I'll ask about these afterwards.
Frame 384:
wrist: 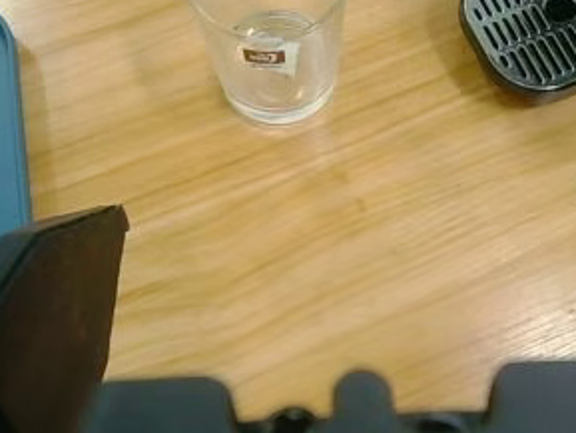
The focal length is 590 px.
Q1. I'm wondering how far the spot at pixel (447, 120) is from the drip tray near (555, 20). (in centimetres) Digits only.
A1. 7.7

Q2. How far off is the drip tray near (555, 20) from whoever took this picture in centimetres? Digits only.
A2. 31.4

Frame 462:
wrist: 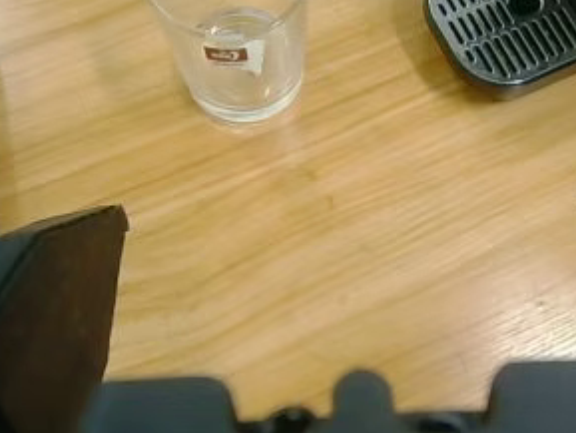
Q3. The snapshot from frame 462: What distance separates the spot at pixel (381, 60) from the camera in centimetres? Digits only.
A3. 33.8

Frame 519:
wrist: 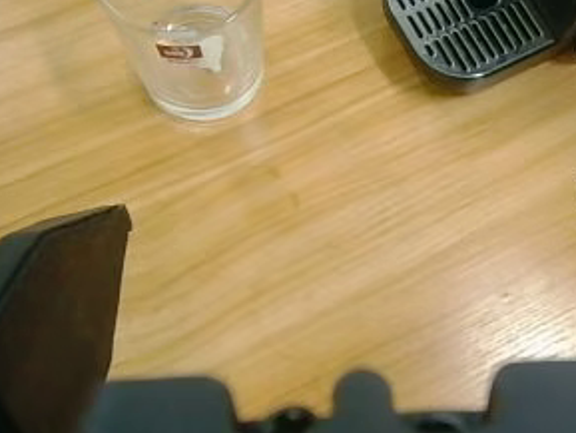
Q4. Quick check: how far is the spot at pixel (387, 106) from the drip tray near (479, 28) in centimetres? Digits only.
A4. 6.3

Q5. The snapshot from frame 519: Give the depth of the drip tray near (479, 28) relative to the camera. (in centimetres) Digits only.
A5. 31.6

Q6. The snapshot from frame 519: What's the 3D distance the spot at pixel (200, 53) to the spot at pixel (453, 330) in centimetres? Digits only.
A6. 17.8

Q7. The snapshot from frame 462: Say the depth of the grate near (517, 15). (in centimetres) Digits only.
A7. 31.7

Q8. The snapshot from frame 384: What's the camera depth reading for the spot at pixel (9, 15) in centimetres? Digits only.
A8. 35.4

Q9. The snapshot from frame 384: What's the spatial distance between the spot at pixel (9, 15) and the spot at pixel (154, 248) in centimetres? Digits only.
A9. 16.1

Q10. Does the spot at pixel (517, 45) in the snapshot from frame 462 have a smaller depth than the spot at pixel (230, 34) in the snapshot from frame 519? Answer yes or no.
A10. no

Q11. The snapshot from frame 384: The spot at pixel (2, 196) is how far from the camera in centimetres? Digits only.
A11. 31.7

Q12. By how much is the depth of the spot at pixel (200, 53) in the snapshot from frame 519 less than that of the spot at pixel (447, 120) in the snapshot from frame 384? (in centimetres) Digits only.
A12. 6.5

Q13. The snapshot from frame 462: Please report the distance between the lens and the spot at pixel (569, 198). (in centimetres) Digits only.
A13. 31.2

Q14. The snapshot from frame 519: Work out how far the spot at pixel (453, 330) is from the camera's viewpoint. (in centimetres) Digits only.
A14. 29.3

